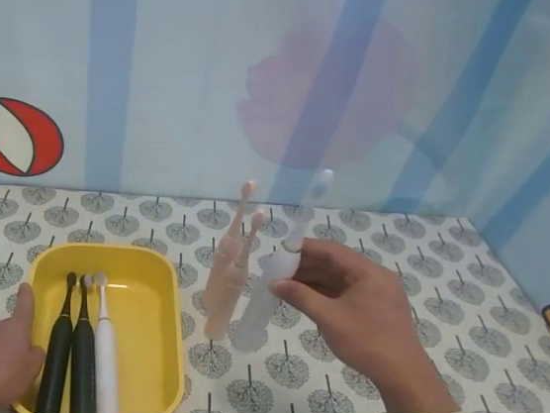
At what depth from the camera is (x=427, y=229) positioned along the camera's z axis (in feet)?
2.909

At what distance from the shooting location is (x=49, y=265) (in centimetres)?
54.2

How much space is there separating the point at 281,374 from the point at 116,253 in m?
0.247

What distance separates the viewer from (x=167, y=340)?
1.808ft

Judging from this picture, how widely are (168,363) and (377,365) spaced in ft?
0.774

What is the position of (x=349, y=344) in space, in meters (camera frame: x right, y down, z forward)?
(0.053, 0.113, 0.392)

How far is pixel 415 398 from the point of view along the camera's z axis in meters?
0.383

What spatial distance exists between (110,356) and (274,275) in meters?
0.216

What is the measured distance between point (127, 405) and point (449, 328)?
17.11 inches

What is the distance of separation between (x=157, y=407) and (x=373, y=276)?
0.257 meters

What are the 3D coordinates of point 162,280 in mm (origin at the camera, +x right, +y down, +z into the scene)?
(-135, 101, 609)

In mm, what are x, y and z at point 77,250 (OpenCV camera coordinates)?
(-233, 57, 575)

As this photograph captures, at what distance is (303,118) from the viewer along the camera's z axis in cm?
74.3

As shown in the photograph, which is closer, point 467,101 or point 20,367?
point 20,367

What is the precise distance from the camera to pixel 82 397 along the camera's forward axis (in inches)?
17.93

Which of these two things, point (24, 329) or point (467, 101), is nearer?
point (24, 329)

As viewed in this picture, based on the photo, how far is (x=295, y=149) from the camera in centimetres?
77.6

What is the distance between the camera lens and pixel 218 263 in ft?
1.836

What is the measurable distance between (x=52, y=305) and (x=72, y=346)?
7.5 cm

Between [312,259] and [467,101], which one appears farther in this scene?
[467,101]

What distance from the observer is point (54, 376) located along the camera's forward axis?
464 mm
